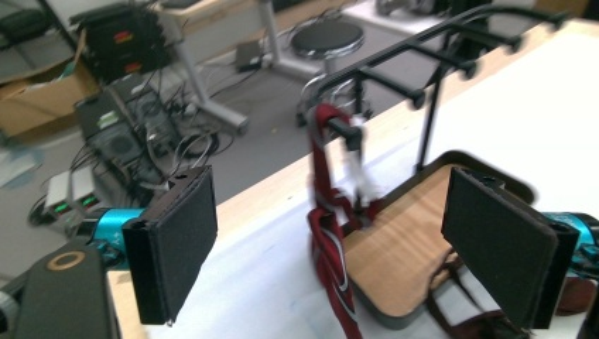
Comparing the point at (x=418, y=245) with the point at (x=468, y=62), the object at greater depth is the point at (x=418, y=245).
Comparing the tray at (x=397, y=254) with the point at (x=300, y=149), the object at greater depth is the point at (x=300, y=149).
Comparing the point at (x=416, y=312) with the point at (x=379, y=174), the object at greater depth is the point at (x=379, y=174).
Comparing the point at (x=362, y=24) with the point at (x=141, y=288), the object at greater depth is the point at (x=362, y=24).
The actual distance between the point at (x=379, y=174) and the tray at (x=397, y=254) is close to 11.8 centimetres.
